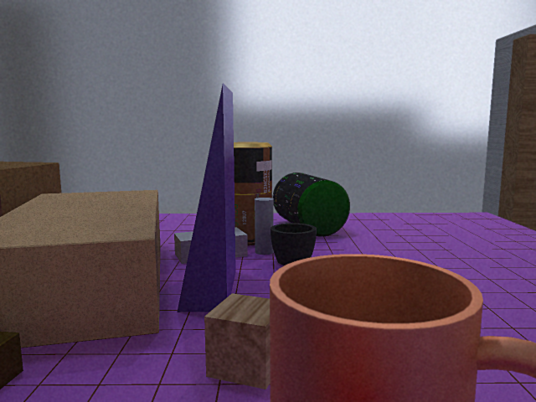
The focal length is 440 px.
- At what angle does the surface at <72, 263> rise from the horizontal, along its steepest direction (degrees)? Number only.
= 90
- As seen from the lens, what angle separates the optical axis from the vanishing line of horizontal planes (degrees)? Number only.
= 10
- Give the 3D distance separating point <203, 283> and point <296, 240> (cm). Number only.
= 13.1
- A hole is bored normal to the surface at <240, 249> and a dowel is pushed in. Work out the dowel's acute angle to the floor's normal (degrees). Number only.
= 90
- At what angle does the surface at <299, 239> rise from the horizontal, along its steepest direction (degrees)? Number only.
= 87
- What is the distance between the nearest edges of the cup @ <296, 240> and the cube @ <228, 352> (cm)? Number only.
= 16.6
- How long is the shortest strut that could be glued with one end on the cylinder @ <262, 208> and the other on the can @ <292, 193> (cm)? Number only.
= 6.2
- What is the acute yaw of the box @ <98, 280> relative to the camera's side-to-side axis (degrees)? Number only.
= 77
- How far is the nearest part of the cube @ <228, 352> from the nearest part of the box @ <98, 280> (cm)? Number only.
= 5.6
